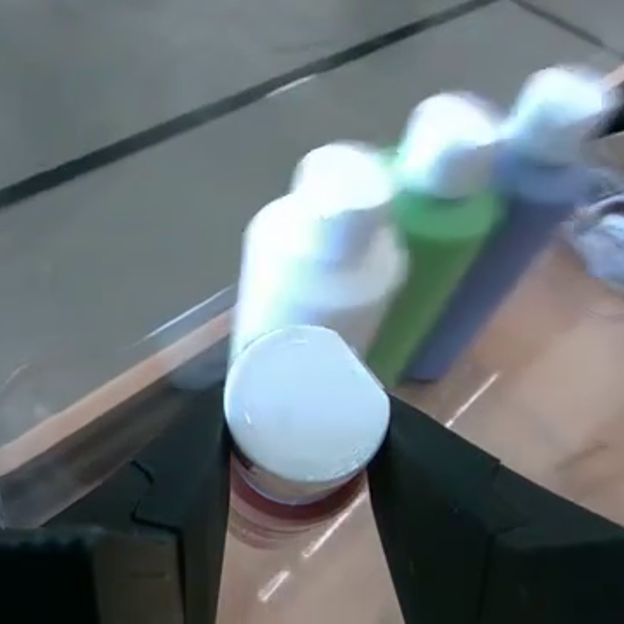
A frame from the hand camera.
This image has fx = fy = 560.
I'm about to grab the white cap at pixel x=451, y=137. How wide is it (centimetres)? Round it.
I'd say 3 cm.
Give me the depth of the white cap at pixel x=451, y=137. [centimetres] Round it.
17 cm from the camera.
